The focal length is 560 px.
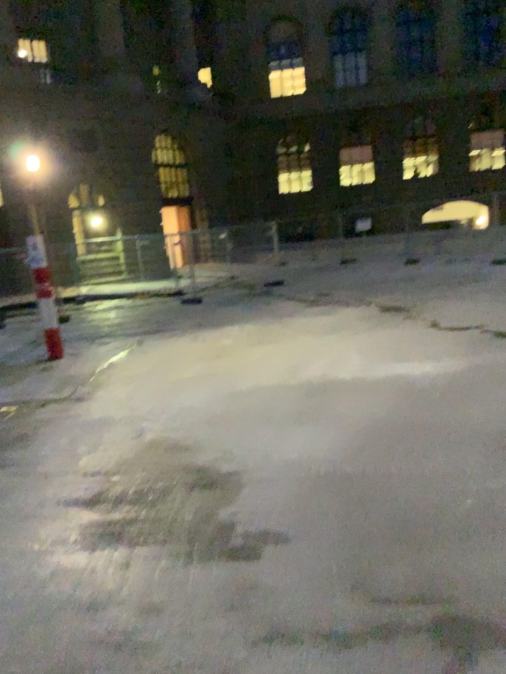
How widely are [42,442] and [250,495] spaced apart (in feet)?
7.29

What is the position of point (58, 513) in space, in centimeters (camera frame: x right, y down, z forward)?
(-124, 117, 358)

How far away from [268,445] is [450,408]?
1.62 metres

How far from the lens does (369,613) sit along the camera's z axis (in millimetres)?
2371

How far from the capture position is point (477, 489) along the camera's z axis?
3338mm

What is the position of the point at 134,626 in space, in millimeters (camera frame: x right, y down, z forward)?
(-511, 1294, 2445)

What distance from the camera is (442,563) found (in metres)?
2.66

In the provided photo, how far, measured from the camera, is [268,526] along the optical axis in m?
3.16

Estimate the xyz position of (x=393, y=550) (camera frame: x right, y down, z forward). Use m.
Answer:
(0.71, 1.11, 2.81)

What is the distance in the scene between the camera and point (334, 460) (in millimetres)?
3957

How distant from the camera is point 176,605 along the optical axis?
256 centimetres

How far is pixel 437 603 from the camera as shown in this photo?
2391 millimetres

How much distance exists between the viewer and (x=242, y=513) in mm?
3348

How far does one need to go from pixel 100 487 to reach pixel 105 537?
72 centimetres

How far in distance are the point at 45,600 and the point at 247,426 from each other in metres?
2.37

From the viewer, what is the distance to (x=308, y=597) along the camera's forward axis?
251 centimetres
